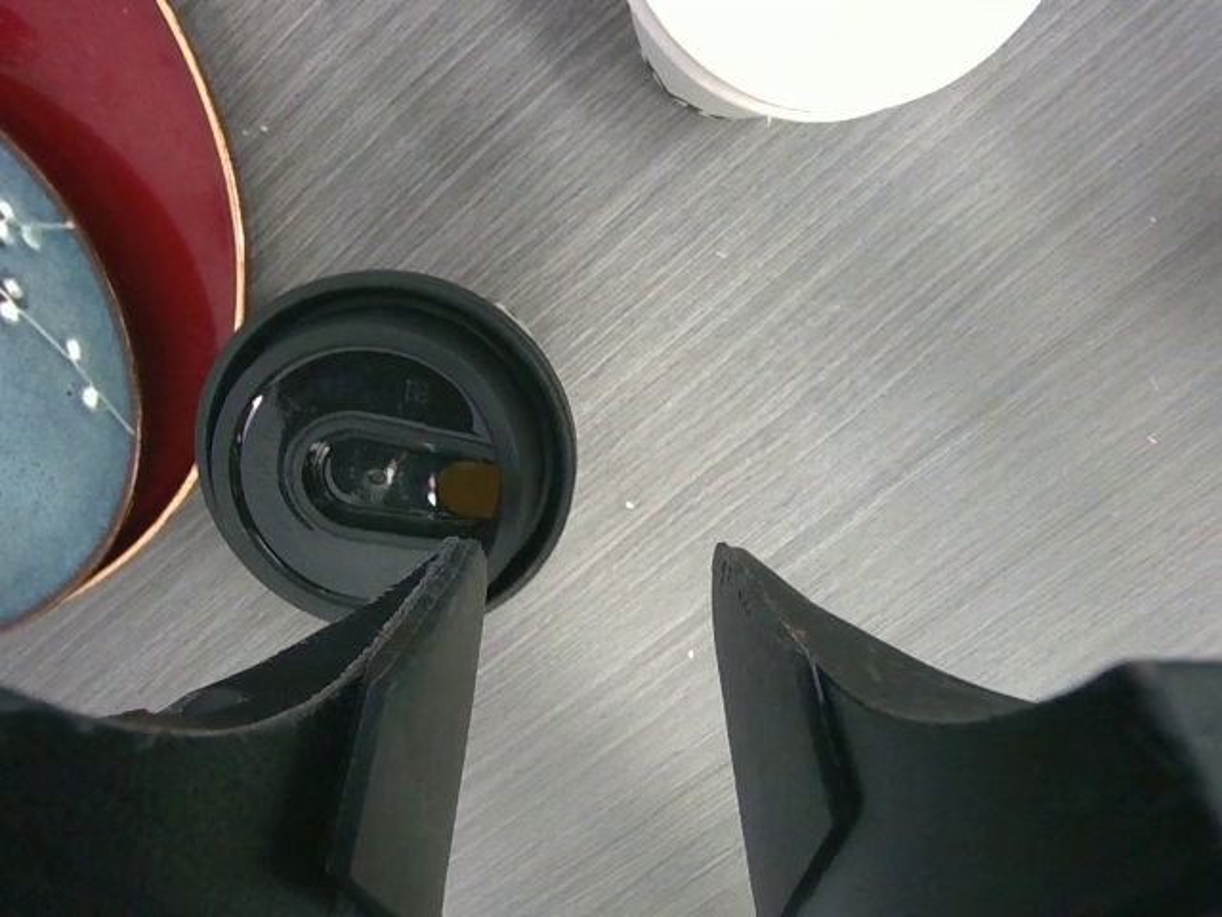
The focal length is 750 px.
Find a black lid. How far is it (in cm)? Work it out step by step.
Position in the image: (384, 415)
Endpoints: (197, 457), (572, 426)
Apparent span = √((572 − 197)² + (457 − 426)²) = 376 px
True span ≈ 8.5 cm
Depth = focal length × true span ÷ apparent span = 750 × 8.5 ÷ 376 = 17.0 cm
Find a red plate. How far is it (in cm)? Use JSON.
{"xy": [104, 94], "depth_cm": 24.6}
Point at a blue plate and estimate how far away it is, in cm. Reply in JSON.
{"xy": [69, 411], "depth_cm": 26.2}
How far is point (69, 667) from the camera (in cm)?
31.5
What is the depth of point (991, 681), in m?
0.328
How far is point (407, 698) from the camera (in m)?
0.091
